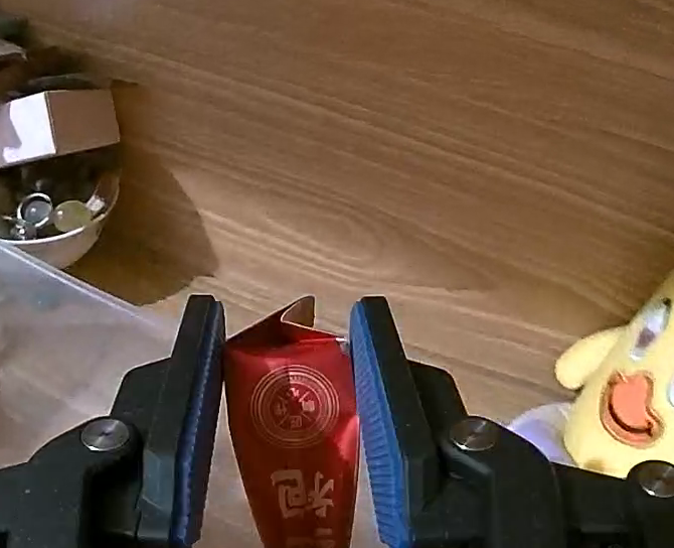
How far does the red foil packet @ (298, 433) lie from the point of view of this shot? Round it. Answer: ~12 cm
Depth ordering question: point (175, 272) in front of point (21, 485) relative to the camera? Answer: No
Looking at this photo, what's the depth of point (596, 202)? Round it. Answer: ~31 cm
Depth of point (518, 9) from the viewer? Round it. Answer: ~26 cm
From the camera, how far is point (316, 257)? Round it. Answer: ~37 cm
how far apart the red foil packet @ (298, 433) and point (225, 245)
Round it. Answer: ~28 cm
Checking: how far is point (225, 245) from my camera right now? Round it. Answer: ~39 cm
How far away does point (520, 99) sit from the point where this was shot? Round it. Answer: ~29 cm
